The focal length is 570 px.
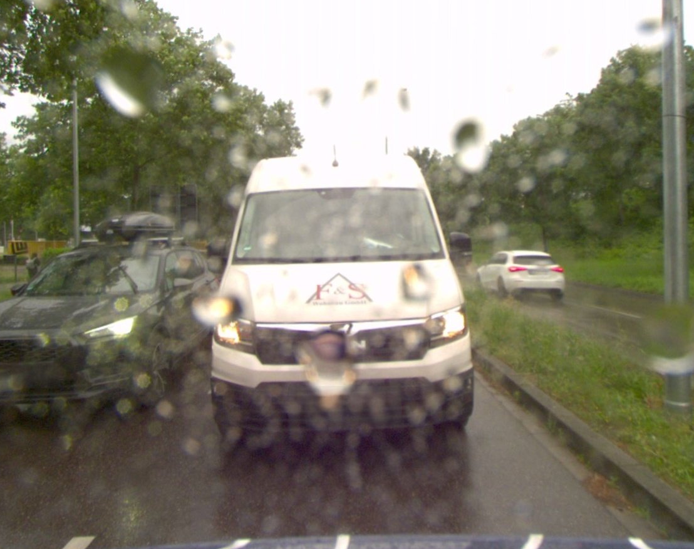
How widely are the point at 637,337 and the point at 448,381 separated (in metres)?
7.97

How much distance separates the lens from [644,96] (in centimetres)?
2186

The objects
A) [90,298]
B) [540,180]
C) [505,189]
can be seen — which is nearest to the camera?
[90,298]

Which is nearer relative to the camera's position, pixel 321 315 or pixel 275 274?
pixel 321 315

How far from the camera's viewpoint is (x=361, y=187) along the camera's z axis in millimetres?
5405

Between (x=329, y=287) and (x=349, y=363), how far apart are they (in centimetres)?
75

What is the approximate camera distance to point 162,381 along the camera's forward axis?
5987 mm

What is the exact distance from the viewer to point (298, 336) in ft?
12.7

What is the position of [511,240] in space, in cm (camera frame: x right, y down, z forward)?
(1825, -384, 6326)

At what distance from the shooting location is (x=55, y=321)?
5460 mm

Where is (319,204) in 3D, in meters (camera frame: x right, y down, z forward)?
(-0.26, -0.64, 5.19)

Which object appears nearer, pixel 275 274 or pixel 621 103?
pixel 275 274

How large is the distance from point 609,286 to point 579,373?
56.8ft

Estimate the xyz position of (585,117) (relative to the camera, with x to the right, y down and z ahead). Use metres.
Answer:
(10.28, -6.78, 24.35)

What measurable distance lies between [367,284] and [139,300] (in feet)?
12.3

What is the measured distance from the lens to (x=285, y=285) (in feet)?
13.7

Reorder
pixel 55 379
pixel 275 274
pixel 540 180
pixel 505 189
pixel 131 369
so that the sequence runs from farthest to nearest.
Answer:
pixel 505 189 > pixel 540 180 > pixel 131 369 > pixel 55 379 > pixel 275 274

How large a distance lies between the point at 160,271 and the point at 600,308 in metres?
11.0

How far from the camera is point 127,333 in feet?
17.6

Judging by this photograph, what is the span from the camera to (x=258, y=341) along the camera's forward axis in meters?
3.87

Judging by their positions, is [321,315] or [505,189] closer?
[321,315]

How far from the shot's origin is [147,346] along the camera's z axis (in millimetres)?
5457

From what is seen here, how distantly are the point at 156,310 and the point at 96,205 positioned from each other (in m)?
43.8
